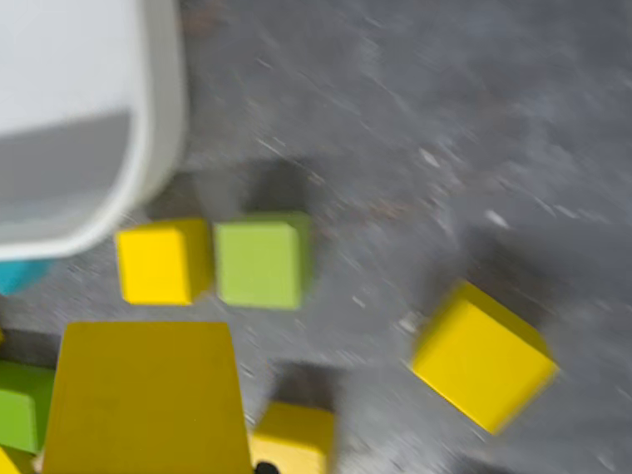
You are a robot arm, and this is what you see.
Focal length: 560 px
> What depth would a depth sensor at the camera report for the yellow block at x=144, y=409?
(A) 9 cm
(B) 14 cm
A
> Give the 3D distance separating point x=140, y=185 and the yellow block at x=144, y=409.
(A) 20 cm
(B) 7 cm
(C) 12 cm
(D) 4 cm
C
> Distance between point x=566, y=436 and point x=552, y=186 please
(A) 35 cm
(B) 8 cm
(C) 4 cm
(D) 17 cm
B
